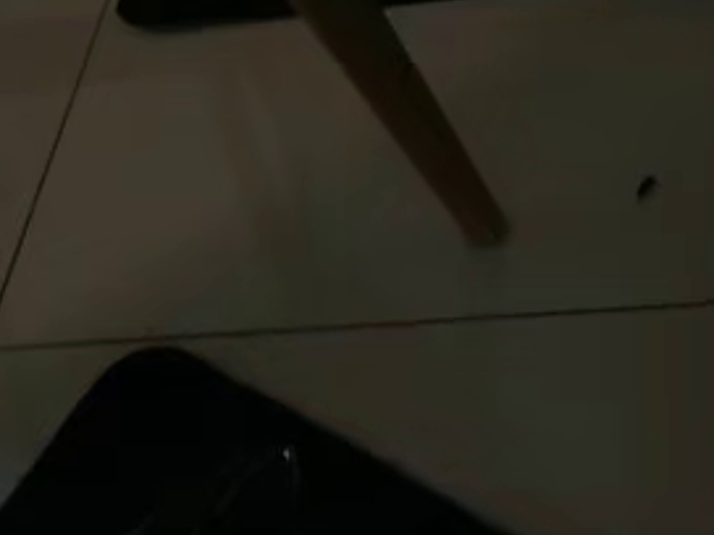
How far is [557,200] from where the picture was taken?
0.787 metres

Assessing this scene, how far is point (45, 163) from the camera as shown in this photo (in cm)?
96.1

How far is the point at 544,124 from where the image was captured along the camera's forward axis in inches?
32.69

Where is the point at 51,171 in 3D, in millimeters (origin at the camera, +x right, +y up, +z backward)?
(-248, 78, -954)

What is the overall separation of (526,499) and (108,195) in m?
0.454

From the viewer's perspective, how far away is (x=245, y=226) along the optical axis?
33.87 inches

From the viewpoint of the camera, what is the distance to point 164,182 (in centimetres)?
91.0

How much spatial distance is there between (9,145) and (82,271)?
17.1 centimetres

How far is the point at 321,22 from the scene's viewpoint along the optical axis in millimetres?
623

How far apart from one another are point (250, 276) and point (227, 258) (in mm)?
29

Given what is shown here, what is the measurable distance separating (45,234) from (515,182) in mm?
381

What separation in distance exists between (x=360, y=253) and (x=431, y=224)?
0.057 m

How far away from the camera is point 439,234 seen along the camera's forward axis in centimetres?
80.1

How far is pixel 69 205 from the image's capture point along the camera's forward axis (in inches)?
36.47

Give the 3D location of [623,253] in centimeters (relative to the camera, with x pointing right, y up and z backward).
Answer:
(18.8, 1.1, -74.3)

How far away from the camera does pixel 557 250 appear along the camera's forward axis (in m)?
0.761

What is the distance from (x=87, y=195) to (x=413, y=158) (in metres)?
0.322

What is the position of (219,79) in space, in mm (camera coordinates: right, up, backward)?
(-113, 159, -961)
